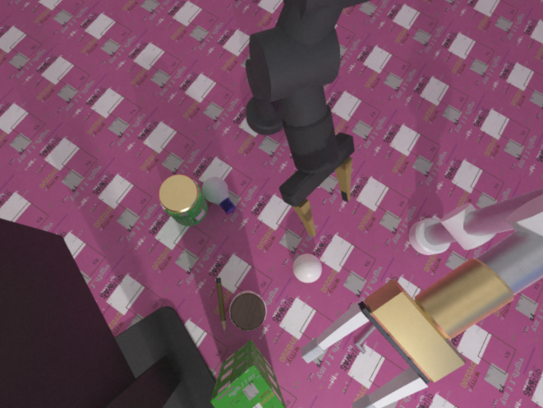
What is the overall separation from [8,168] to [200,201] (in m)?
0.468

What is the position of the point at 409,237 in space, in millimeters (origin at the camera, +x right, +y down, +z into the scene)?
(289, 71, 693)

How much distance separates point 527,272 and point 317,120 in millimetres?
252

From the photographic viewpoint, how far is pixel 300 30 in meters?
0.318

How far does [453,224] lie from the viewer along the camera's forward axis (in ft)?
1.840

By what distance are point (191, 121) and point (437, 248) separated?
59.5 cm

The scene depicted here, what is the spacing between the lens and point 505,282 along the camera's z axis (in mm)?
302

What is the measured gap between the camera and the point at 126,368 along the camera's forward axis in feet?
1.558

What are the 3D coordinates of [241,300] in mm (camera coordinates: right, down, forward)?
(-51, 158, 513)

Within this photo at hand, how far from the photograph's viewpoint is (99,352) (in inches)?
16.86

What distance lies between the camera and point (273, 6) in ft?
2.721

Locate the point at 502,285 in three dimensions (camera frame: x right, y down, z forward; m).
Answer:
(0.205, 0.074, 0.300)

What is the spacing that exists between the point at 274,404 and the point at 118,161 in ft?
1.873

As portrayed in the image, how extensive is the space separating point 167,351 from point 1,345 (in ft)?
1.149

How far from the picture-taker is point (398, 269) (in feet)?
2.231

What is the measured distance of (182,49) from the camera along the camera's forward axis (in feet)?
2.543

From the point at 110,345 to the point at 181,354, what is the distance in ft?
0.525

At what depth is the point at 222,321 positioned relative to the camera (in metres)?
0.614
